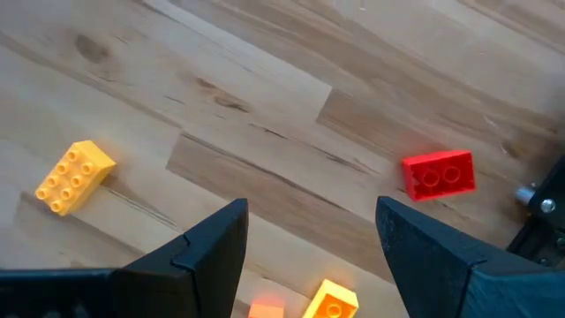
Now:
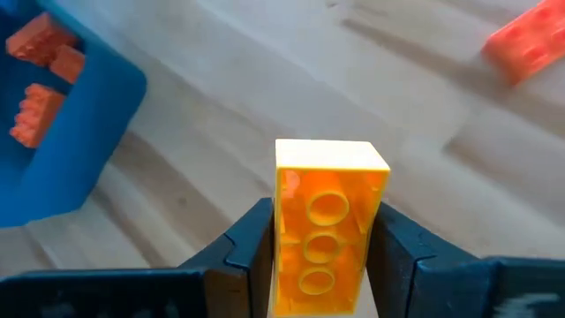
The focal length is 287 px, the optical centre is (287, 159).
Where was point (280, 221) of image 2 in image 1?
moved
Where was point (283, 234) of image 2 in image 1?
moved
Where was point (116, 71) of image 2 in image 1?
out of view
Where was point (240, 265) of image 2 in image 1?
on the gripper
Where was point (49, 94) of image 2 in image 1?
out of view
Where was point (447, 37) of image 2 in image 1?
out of view
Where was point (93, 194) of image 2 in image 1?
out of view
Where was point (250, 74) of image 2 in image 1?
out of view
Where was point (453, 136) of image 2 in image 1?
out of view
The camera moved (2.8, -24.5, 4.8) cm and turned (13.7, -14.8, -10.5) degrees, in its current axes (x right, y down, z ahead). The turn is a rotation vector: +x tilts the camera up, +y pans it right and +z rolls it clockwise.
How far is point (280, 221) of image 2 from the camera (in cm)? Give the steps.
Same point in image 1: it moved, so can't triangulate
Estimated depth ≈ 8.5 cm
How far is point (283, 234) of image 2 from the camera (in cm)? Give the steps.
Same point in image 1: it moved, so can't triangulate
Estimated depth ≈ 8.7 cm
